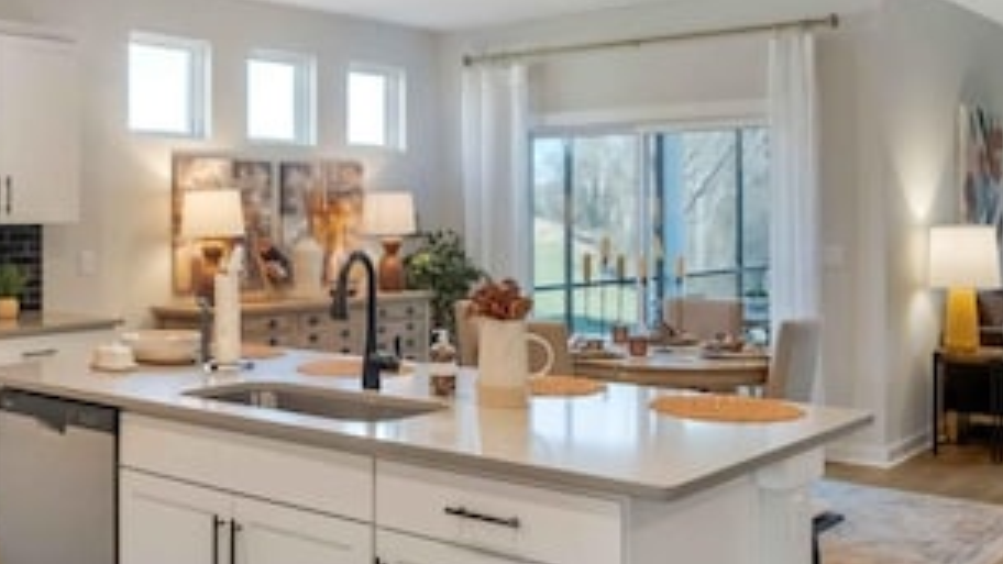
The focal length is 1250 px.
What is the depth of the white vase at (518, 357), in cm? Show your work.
Edges: (513, 319), (513, 407)
Actual size ≈ 20.4 cm
Size in pixels = 407 − 319 = 88 px
Depth = focal length × actual size ÷ size in pixels = 1250 × 20.4 ÷ 88 = 289.8 cm
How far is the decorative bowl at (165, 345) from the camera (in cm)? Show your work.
Edges: (121, 338), (200, 339)
Actual size ≈ 23.8 cm
Size in pixels = √((200 − 121)² + (339 − 338)²) = 79 px
Depth = focal length × actual size ÷ size in pixels = 1250 × 23.8 ÷ 79 = 376.6 cm
